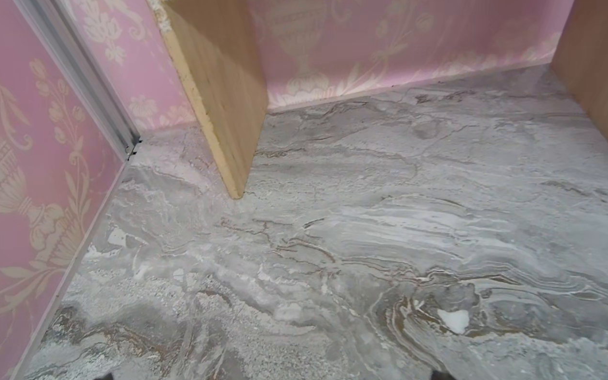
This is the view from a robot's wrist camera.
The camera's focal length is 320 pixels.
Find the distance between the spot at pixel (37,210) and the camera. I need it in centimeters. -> 37.6 cm.
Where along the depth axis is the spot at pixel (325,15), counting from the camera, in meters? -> 0.445 m.
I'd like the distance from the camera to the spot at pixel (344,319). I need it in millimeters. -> 267 mm.
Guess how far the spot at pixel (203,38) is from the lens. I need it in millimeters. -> 296 mm.
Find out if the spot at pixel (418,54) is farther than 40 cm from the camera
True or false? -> True.
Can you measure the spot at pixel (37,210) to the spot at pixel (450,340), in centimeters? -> 46.7 cm.
